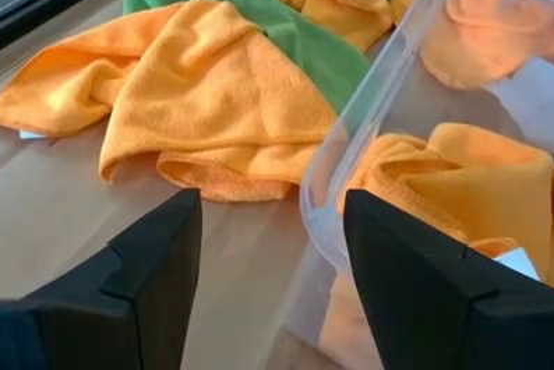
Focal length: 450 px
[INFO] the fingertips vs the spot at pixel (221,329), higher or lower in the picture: higher
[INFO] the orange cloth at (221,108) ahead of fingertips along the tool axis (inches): 9.3
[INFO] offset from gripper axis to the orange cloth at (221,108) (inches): left: 0.9 and down: 1.8
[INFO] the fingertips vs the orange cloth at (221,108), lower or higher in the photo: lower
